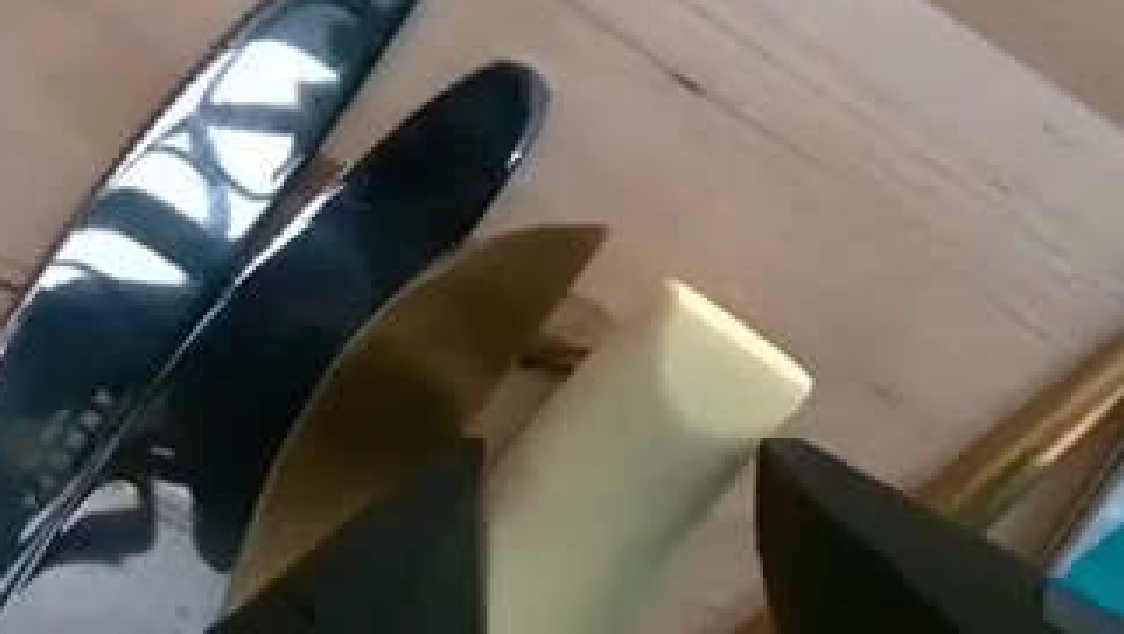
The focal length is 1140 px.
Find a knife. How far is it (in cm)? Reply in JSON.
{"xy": [57, 387], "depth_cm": 11.5}
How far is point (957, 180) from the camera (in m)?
0.120
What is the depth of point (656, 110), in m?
0.116
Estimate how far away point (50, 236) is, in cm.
11.3
